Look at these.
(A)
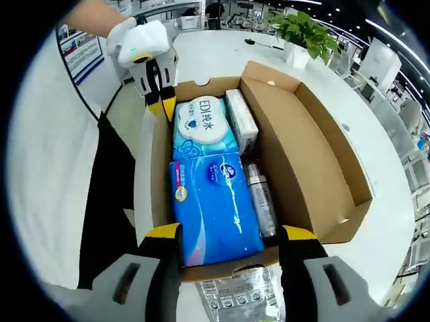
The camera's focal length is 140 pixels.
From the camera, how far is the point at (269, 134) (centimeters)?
18.7 cm
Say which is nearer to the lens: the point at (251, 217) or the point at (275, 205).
the point at (251, 217)
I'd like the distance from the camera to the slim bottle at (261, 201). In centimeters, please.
18.9 cm
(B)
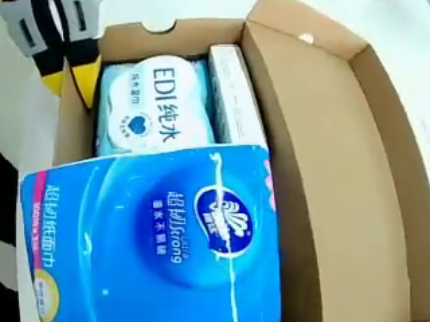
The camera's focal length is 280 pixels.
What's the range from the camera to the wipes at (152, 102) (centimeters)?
22.0 cm
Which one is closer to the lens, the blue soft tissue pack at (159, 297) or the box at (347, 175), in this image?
the blue soft tissue pack
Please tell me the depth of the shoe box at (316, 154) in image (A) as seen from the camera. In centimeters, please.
18.9 cm
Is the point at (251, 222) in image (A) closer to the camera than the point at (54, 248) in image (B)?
no
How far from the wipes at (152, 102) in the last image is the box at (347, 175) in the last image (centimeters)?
16.5 cm
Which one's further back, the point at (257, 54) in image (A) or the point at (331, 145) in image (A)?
the point at (257, 54) in image (A)
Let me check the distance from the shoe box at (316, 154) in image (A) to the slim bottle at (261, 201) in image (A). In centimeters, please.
11.4 cm
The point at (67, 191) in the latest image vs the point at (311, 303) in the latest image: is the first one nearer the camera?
yes
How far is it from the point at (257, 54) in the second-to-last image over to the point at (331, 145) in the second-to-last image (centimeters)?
66.7 cm
